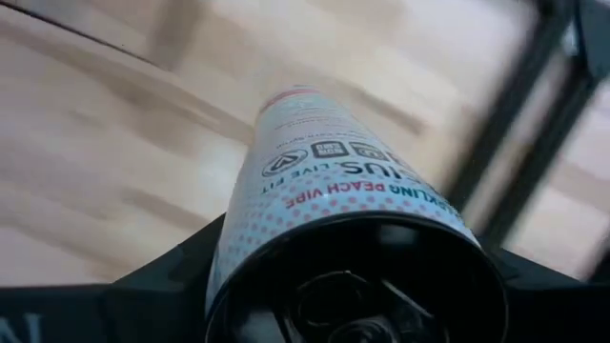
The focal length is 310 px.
[request] What's the camera depth reading for pixel [158, 281] (centimetres)? Just the number.
[reply] 6
[request] What's the z-distance of pixel [577, 195] from the camera (centimetres)? Just the number.
[reply] 30
[request] What's the camera depth reading for the slim white can located at [324, 181] (centimetres)? Just the number.
[reply] 7
[request] Which one's further back, pixel [423, 140] or pixel [95, 325]?
[reply] pixel [423, 140]
[request] Please estimate how far the slim white can located at [324, 181] lies from pixel [33, 46]. Measure in centimetres. Just the number.
[reply] 33
[request] distance from pixel [95, 325] to pixel [423, 140] (centimetres)? Just the number.
[reply] 30
[request] What depth would a depth sensor at the camera report for pixel [66, 98] (centimetres)? Just the number.
[reply] 27
[request] Between pixel [373, 148] and pixel [33, 46], what's closest to the camera?
[reply] pixel [373, 148]
